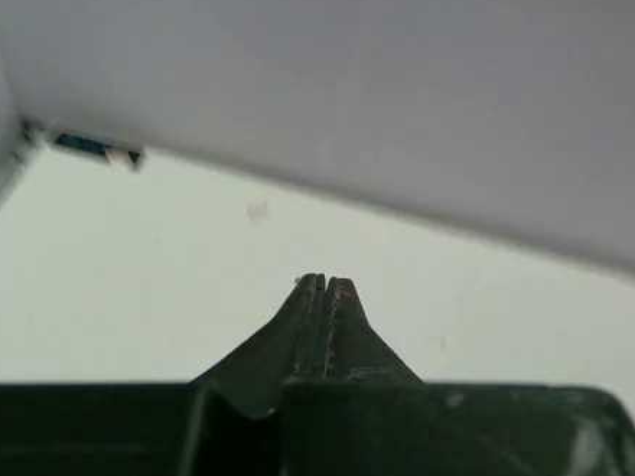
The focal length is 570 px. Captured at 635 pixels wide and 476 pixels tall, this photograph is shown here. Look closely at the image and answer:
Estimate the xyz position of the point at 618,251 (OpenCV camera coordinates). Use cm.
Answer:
(40.6, 1.9, 74.1)

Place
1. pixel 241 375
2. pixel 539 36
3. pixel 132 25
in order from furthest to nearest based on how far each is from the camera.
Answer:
pixel 132 25, pixel 539 36, pixel 241 375

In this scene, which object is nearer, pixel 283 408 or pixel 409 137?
pixel 283 408

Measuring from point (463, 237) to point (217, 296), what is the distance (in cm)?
33.0

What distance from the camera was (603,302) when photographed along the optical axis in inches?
28.25

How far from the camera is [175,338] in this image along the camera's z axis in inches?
22.55

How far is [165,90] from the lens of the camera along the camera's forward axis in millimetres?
641

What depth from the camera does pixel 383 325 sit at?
2.063ft

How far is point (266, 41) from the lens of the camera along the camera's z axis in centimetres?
57.4

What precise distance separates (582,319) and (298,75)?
1.497 feet

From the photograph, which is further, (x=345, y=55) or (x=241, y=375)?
(x=345, y=55)

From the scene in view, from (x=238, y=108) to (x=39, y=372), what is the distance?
1.107 ft

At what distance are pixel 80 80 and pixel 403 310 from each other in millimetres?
451

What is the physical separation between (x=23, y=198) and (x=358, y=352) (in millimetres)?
638

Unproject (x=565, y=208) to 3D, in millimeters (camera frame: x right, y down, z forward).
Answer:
(311, -37, 693)

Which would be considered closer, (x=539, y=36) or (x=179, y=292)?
(x=539, y=36)

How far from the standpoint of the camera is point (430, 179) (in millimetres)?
688

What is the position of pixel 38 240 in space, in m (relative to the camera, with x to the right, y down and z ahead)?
(-0.292, 0.002, 0.608)

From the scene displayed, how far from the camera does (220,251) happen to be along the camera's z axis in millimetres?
646

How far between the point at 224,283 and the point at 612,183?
0.466m

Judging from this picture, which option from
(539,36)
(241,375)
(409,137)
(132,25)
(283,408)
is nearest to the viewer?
(283,408)

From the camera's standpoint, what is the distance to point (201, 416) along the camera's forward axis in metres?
0.042

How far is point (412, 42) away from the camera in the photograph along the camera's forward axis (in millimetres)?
551
